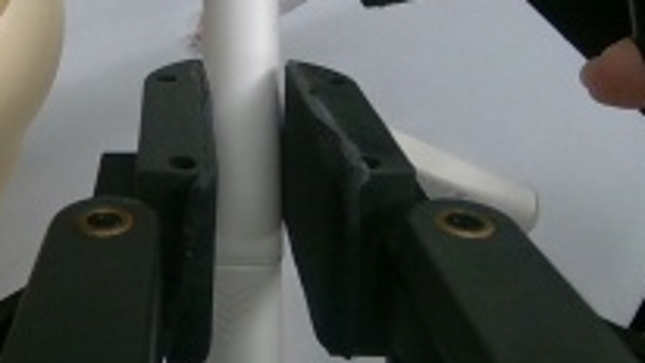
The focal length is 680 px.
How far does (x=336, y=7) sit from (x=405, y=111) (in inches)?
2.63

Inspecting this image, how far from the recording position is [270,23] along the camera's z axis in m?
0.097

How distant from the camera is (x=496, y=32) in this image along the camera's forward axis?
0.447m

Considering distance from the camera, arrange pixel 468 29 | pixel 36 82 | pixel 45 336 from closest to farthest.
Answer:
pixel 45 336 → pixel 36 82 → pixel 468 29

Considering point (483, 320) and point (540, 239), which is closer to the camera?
point (483, 320)

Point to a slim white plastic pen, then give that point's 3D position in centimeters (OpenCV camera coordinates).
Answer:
[242,54], at (-1.1, -1.8, 9.4)

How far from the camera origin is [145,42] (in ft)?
0.887

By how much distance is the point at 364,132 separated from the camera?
8.6cm

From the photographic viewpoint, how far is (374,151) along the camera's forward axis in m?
0.082

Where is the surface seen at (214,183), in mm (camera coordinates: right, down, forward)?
(-12, 0, 77)

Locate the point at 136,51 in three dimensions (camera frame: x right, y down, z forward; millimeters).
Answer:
(-75, -52, 265)

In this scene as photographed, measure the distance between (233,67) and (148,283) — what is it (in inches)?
1.65

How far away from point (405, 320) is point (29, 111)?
0.279ft

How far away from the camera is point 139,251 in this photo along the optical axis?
0.212 feet

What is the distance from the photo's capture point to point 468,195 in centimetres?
30.6

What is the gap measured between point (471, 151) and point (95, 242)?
312 mm

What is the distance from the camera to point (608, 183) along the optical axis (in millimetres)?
420
